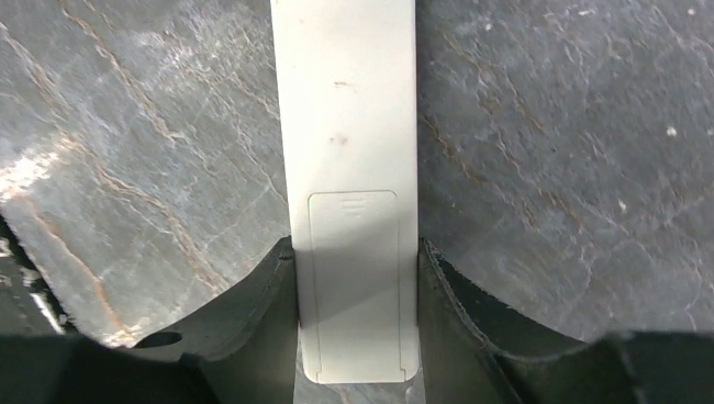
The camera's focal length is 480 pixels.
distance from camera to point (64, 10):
15.3 cm
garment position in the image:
Not found
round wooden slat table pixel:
No round wooden slat table in view
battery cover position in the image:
(354, 259)
